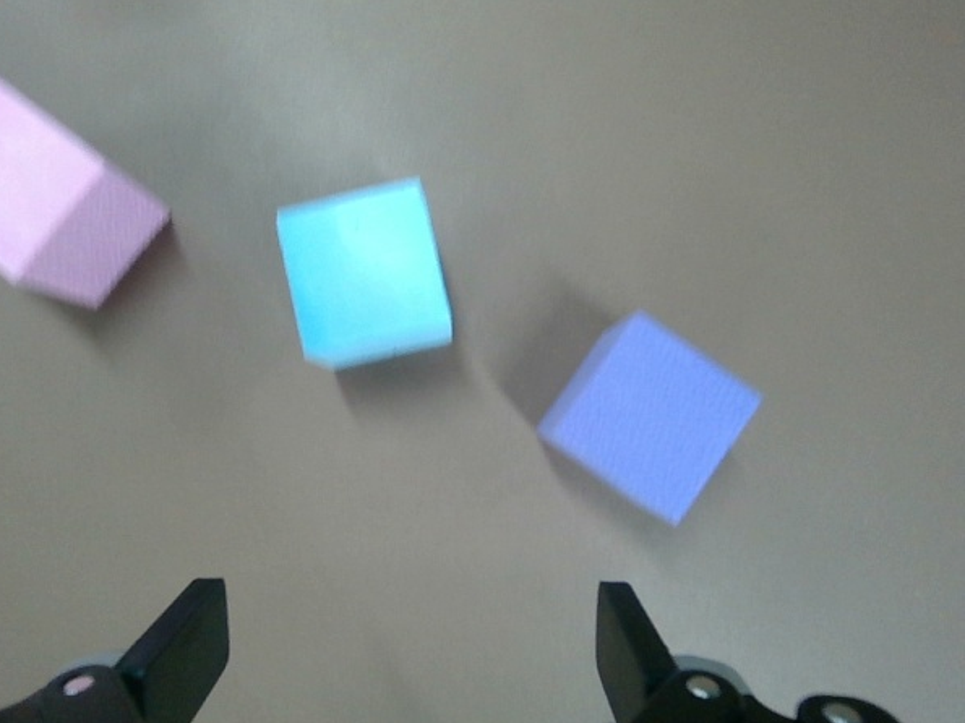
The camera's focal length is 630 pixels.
[INFO] wrist cam up-down from the gripper axis to the pink block near column 42, row 188: Up 5.2 inches.
[INFO] the pink block near column 42, row 188 approach-axis distance ahead of gripper: 4.0 inches.
[INFO] the pink block near column 42, row 188 left-right relation to gripper: Left.
